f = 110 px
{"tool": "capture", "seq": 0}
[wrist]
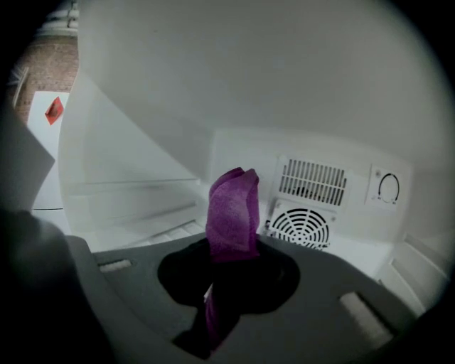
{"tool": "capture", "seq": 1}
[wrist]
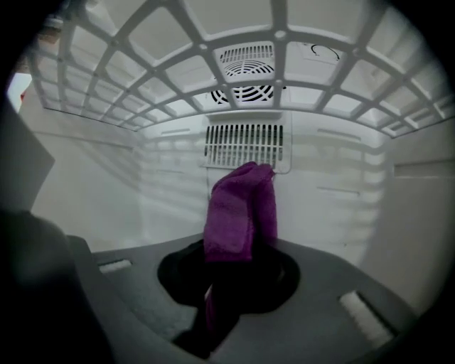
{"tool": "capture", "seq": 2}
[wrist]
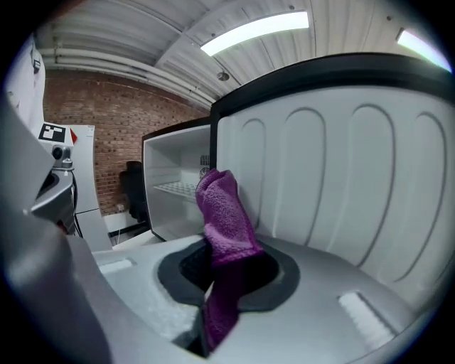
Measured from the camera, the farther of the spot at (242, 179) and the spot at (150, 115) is the spot at (150, 115).
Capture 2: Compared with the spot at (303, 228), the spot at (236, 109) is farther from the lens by 1.7 inches.
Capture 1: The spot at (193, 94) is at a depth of 2.6 inches.
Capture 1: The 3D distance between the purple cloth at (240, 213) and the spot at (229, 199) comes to 0.6 inches.
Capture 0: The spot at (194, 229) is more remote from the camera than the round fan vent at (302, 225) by 2.3 inches.
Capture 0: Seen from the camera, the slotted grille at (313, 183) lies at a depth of 4.4 inches.
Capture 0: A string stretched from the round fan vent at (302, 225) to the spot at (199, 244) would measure 4.7 inches.
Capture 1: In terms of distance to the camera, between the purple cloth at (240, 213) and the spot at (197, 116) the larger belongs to the spot at (197, 116).
